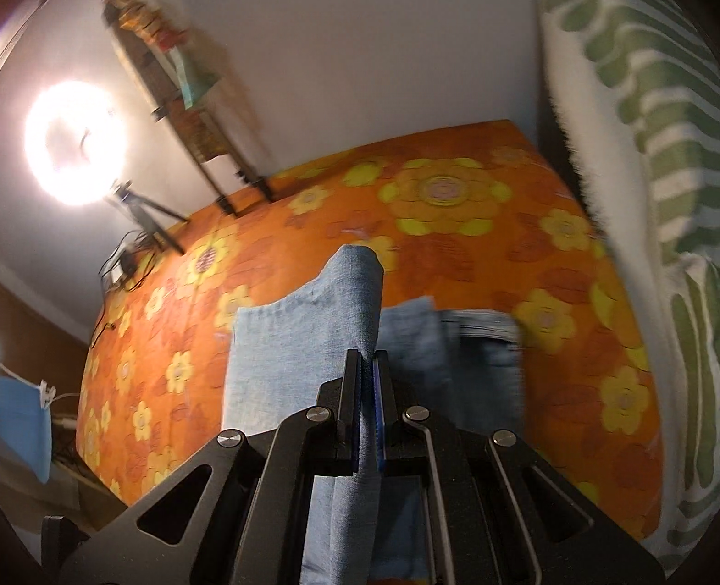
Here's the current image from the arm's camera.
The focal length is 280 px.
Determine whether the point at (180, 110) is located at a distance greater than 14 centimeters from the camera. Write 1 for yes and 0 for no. 1
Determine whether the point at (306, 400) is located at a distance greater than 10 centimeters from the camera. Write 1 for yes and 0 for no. 1
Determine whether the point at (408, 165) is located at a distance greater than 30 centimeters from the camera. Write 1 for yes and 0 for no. 1
